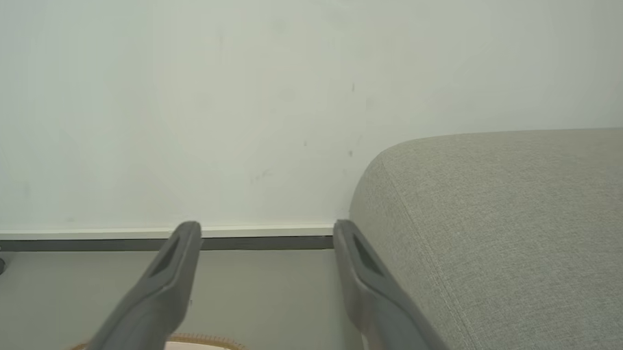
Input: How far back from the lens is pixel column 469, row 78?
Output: around 63.0 cm
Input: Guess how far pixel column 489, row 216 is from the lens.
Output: around 33.4 cm
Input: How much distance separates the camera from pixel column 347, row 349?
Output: around 56.2 cm
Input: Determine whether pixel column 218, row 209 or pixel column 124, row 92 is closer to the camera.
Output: pixel column 124, row 92
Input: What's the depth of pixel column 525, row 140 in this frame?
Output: around 46.6 cm
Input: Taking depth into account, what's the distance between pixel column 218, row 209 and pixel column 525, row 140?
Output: around 58.1 cm
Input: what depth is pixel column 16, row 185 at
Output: around 71.1 cm
